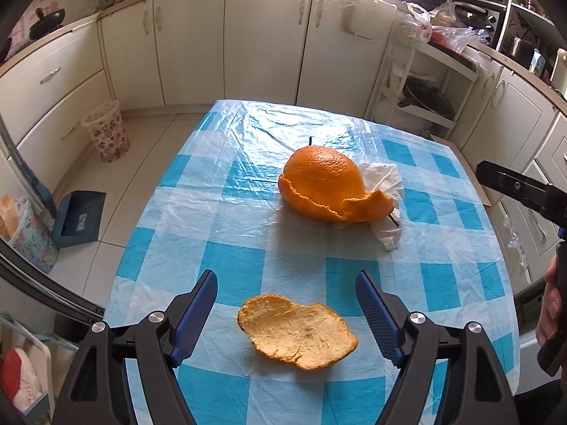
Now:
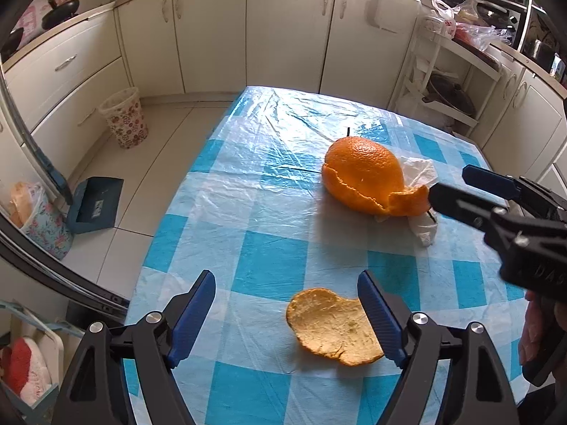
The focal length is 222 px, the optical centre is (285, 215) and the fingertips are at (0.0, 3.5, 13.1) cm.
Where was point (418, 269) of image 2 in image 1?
[381, 274]
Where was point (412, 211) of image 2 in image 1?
[370, 217]
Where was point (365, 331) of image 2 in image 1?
[321, 336]
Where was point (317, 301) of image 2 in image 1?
[270, 307]
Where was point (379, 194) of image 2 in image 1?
[335, 201]
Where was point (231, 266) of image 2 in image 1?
[193, 274]
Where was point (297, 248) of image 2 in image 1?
[255, 257]
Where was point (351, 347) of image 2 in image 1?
[308, 352]
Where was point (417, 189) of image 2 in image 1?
[371, 194]
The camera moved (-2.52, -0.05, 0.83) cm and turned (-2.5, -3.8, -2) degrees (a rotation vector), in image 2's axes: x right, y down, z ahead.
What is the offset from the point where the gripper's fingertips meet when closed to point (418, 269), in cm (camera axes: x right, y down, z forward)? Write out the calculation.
Same point in image 1: (381, 274)
Lens distortion: too large to triangulate
Depth: about 18.1 cm
Right of the camera: about 12.8 cm
Down from the camera: about 5.2 cm
From the fingertips = (right, down, depth) - fingertips = (12.8, 5.2, 18.1) - (0.0, 3.5, 13.1) = (12.8, 1.7, 5.0) cm
Is that point where the fingertips would close? no
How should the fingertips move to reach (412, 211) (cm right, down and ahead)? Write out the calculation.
Same point in image 1: (370, 217)
Lens distortion: too large to triangulate
Depth: about 18.0 cm
Right of the camera: about 11.7 cm
Down from the camera: about -0.3 cm
From the fingertips = (right, down, depth) - fingertips = (11.7, -0.3, 18.0) - (0.0, 3.5, 13.1) = (11.7, -3.8, 4.9) cm
Is that point where the fingertips would close? no
